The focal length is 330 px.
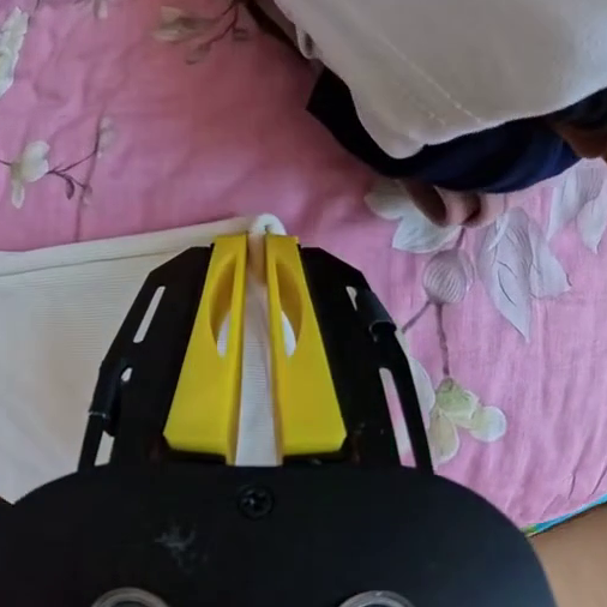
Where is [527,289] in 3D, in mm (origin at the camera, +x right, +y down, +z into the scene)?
(207, -4, 277)

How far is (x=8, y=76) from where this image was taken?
0.258 m

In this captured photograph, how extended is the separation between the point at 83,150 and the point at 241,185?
0.179m

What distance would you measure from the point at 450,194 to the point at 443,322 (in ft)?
0.401

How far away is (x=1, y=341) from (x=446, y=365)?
0.458 meters

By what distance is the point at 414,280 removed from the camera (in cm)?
27.9

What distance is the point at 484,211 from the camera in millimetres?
197

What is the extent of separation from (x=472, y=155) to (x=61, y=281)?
13.55 inches

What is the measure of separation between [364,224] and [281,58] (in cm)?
17.5

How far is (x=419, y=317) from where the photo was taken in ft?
0.931

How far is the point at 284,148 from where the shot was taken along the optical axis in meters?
0.266

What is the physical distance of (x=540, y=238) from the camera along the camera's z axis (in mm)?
268

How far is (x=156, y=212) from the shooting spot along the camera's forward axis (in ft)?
0.888

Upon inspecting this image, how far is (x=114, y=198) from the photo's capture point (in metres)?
0.271

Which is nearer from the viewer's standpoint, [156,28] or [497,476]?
[156,28]

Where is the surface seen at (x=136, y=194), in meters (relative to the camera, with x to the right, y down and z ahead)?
(-0.153, -0.096, 0.270)

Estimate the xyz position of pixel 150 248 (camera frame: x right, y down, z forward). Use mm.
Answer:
(-132, -45, 267)

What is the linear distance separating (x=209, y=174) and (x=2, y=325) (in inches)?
11.18

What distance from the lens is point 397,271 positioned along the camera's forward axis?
27.9cm
